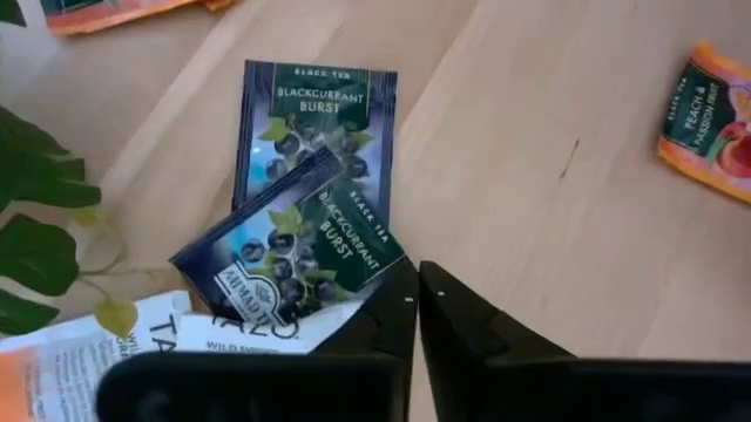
If motion from the orange-red peach tea packet seen at [705, 140]'s position to the white packet seen at [209, 333]'s position continued one more equal step, would it end up to the left or right of the white packet seen at [209, 333]?
=> left
If I poke the left side of the white packet seen at [209, 333], as seen in the image, does it move closer to the orange-red peach tea packet seen at [705, 140]?
=> yes
Which of the orange-red peach tea packet seen at [705, 140] or the dark blackcurrant packet seen at [298, 253] leaves more empty space between itself and the top of the image?
=> the dark blackcurrant packet
